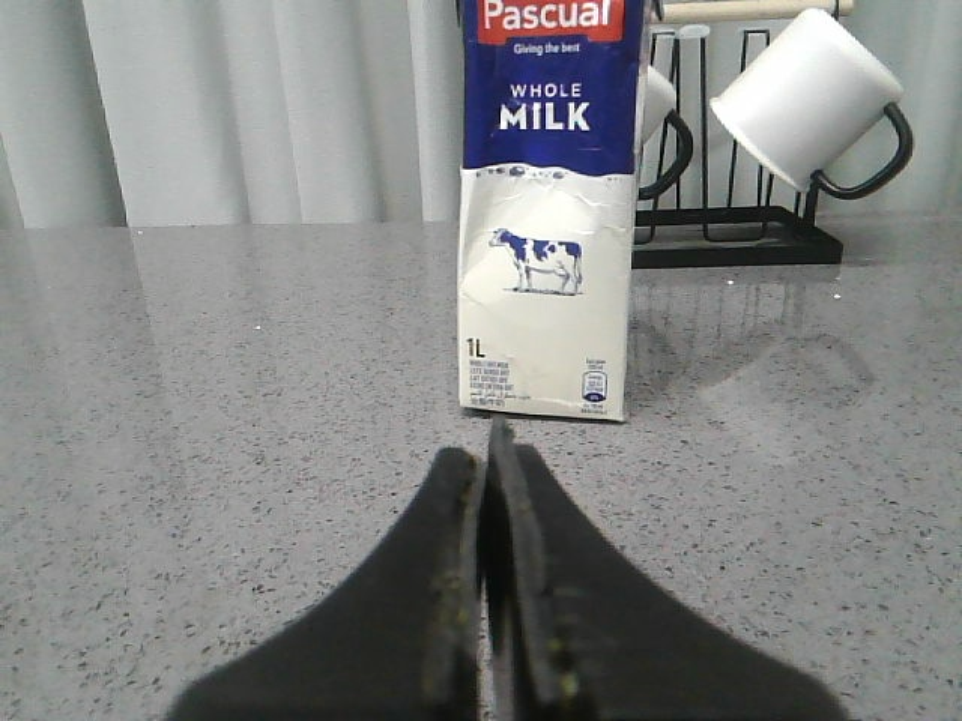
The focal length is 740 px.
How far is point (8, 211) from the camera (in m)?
0.72
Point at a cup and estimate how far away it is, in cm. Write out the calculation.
Location: (813, 90)
Edges: (761, 54), (888, 180)
Size in pixels = sqrt((888 - 761)**2 + (180 - 54)**2) = 179 px
Actual size ~ 11.5 cm
Depth = focal length * actual size / size in pixels = 740 * 11.5 / 179 = 47.5 cm
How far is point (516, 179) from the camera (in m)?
0.30
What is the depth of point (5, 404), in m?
0.37
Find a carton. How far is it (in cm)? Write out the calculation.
Location: (552, 68)
Edges: (461, 208), (633, 210)
Size in pixels = sqrt((633 - 461)**2 + (210 - 208)**2) = 172 px
Actual size ~ 6.9 cm
Depth = focal length * actual size / size in pixels = 740 * 6.9 / 172 = 29.7 cm
